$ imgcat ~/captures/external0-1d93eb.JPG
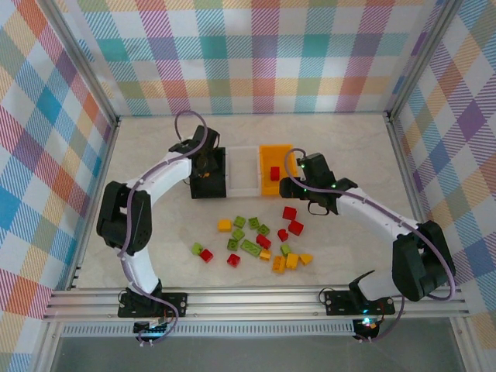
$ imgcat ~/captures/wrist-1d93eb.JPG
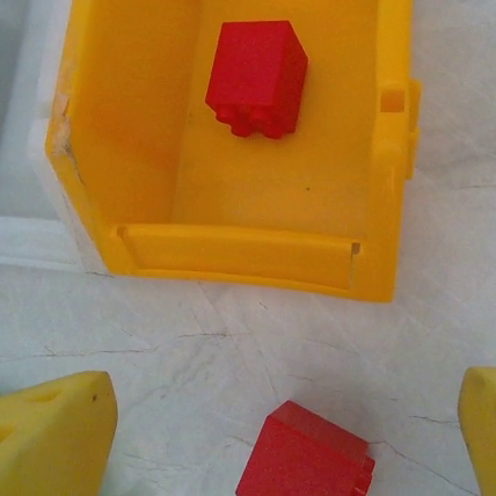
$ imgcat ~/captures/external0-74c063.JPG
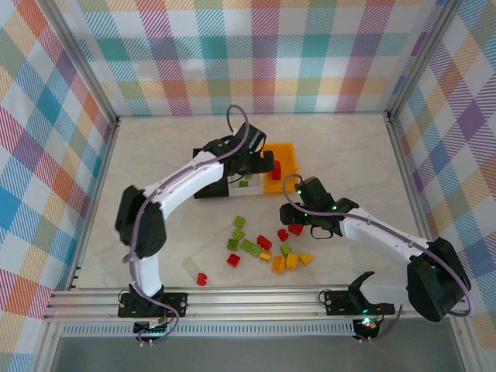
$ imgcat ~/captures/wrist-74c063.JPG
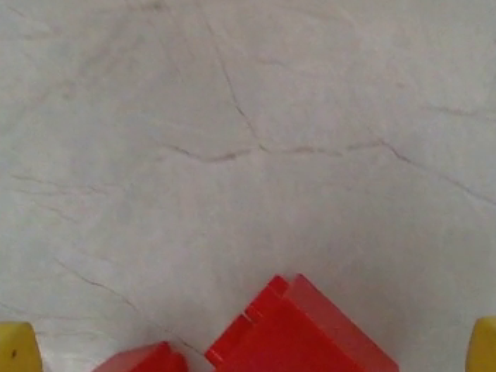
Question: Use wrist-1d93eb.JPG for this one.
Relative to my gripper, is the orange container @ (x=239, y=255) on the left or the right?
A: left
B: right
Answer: A: left

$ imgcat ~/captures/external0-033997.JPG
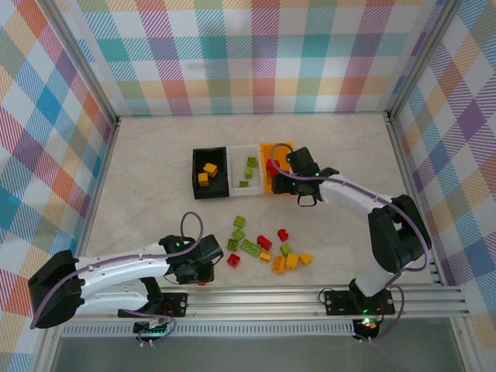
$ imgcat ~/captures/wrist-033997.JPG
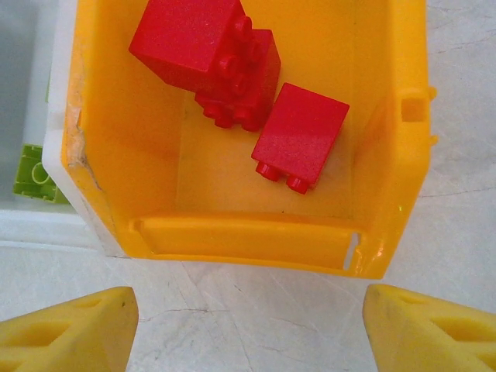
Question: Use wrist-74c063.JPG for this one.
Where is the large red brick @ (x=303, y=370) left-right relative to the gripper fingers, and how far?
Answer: Right 1.3 cm.

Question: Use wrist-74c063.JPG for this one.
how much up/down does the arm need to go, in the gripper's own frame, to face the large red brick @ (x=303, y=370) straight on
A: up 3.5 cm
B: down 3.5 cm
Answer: B: down 3.5 cm

